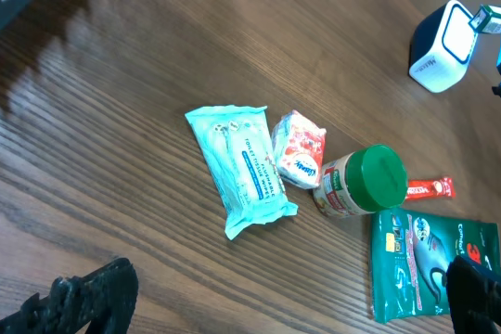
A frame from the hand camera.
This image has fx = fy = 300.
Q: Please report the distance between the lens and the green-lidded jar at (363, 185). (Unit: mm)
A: I'd say 283 millimetres.
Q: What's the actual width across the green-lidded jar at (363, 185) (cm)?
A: Close to 6.1 centimetres.
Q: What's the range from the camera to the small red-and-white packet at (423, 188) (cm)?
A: Approximately 44.5 centimetres.
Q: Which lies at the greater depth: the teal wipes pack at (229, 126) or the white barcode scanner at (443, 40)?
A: I think the white barcode scanner.
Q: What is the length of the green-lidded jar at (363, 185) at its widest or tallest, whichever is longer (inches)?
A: close to 3.9 inches
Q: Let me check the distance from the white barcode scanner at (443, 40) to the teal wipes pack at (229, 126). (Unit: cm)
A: 40.0 centimetres or so.
